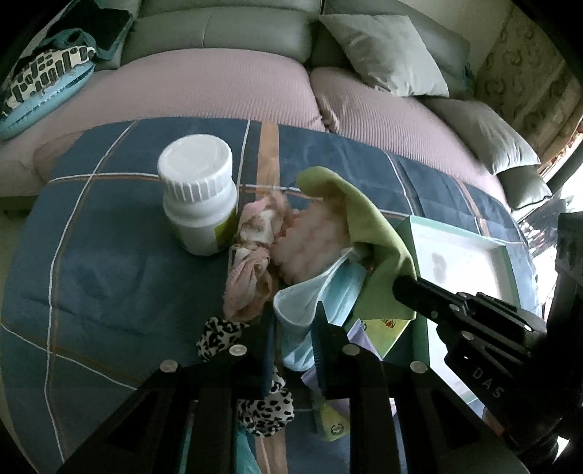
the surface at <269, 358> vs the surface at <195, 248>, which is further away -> the surface at <195, 248>
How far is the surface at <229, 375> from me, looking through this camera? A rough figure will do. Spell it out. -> sixty-five millimetres
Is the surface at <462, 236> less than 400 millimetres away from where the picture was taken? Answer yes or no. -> yes
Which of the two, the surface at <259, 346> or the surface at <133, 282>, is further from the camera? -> the surface at <133, 282>
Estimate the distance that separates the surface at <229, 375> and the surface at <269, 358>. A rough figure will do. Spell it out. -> nineteen millimetres
